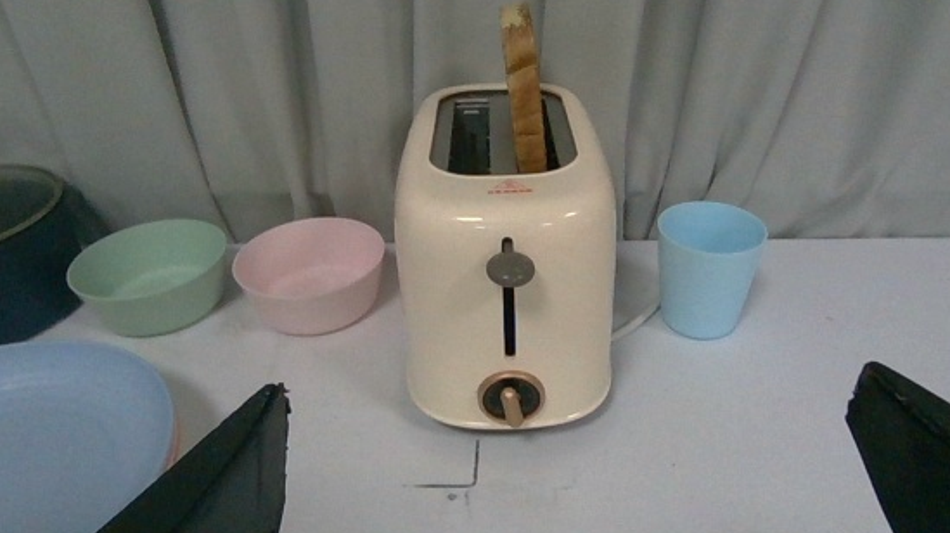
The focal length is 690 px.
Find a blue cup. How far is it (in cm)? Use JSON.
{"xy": [705, 263], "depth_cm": 46.5}
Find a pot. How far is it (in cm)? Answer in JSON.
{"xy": [6, 243], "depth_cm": 48.9}
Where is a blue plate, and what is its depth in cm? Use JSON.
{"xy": [52, 431], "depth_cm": 43.0}
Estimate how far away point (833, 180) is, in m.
0.58
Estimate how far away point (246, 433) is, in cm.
8.8
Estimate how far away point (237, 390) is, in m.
0.48
